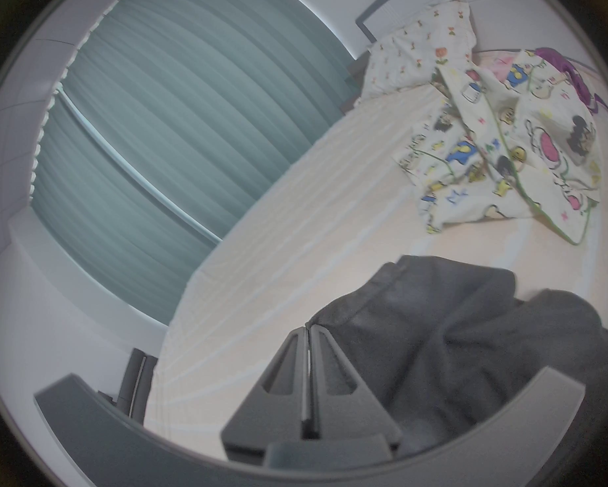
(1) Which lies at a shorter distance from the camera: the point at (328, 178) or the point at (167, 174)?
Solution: point at (328, 178)
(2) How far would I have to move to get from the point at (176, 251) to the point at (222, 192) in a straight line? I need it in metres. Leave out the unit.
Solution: 0.713
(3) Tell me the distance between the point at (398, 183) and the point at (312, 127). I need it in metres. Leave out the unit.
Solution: 1.152
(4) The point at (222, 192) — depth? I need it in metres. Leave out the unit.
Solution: 1.193
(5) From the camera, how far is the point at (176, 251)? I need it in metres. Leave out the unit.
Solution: 1.312
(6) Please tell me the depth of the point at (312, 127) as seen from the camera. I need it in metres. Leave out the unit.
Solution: 1.100
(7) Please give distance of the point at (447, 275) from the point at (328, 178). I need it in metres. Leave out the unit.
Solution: 0.381
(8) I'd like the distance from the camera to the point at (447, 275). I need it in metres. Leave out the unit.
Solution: 0.112
